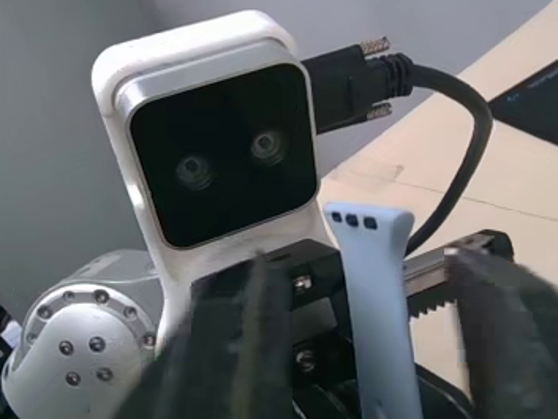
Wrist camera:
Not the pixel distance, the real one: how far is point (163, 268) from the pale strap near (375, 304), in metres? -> Approx. 0.076 m
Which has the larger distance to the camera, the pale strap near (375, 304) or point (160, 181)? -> Point (160, 181)
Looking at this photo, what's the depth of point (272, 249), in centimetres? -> Approx. 16.1 cm
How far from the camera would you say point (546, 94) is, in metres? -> Approx. 0.581 m
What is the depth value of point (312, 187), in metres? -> Approx. 0.156 m
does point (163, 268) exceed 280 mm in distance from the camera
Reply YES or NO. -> NO
